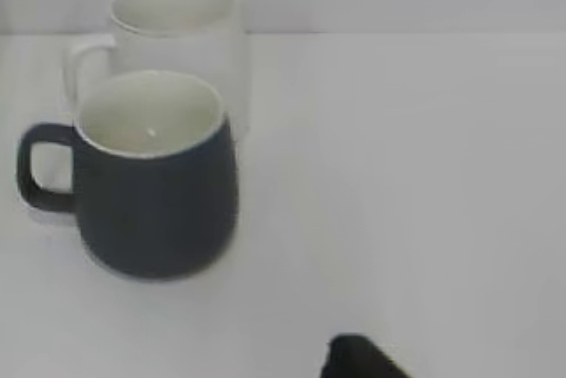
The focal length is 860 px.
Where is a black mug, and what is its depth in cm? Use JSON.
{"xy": [153, 197], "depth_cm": 41.3}
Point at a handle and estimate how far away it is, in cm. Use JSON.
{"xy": [41, 197], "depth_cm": 47.6}
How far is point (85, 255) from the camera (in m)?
0.470
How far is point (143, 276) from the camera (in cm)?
44.9
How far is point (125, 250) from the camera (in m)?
0.438
